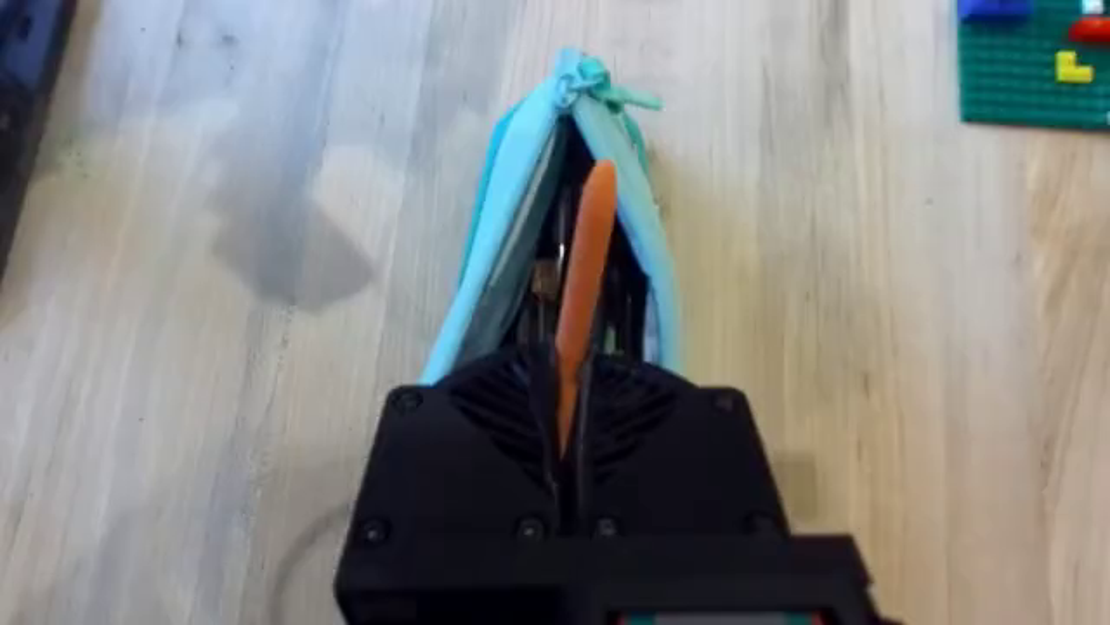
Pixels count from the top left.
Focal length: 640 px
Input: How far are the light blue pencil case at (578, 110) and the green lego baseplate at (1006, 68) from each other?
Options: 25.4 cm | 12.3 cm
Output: 25.4 cm
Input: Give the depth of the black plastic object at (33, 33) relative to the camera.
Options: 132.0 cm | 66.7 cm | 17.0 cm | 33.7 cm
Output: 33.7 cm
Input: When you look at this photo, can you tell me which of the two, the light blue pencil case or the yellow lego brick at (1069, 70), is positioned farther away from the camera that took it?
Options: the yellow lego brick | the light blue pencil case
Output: the yellow lego brick
